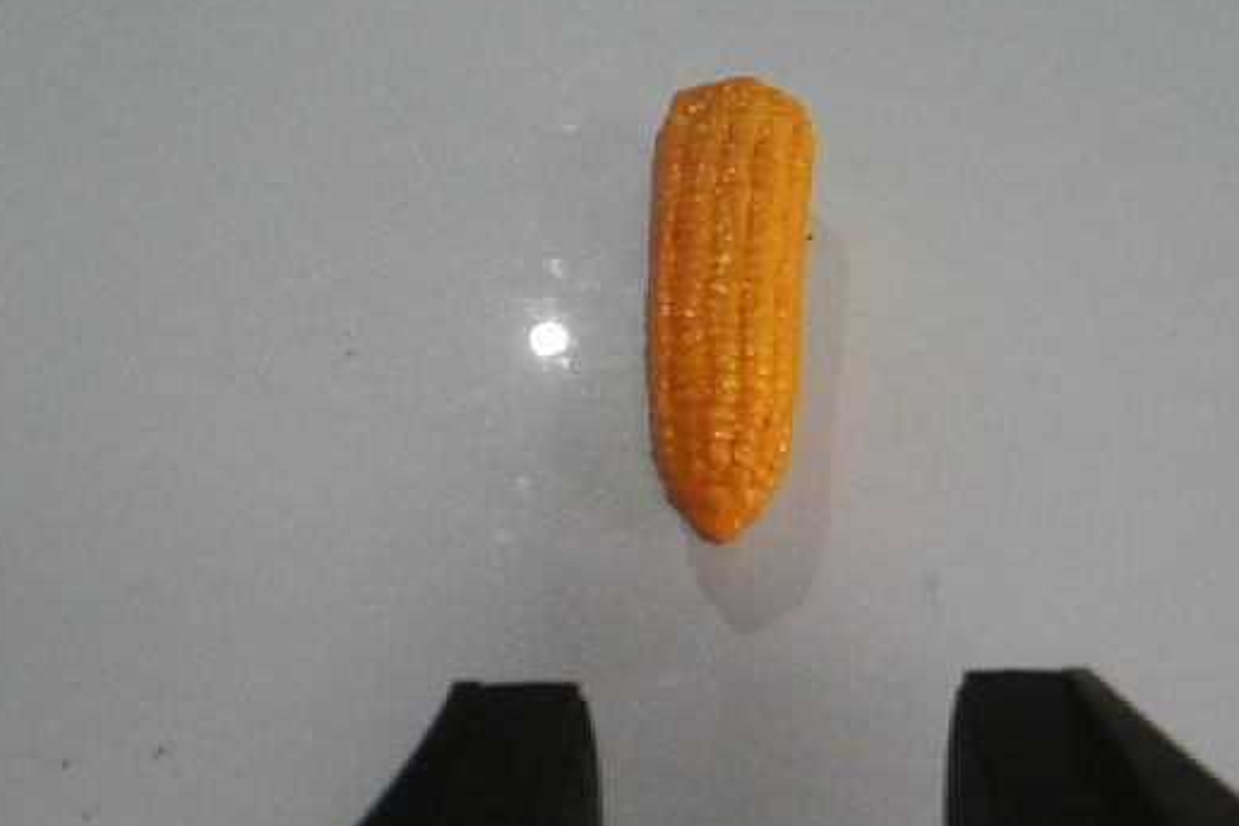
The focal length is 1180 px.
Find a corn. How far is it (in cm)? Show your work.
Pixel: (735, 140)
Edges: (707, 536), (740, 78)
Apparent size = sqrt((740 - 707)^2 + (536 - 78)^2) = 459 px
True size: about 13.2 cm
Distance from the camera = focal length * true size / apparent size = 1180 * 13.2 / 459 = 33.9 cm
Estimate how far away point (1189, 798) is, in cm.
8.5
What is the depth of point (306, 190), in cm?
37.6
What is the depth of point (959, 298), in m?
0.35
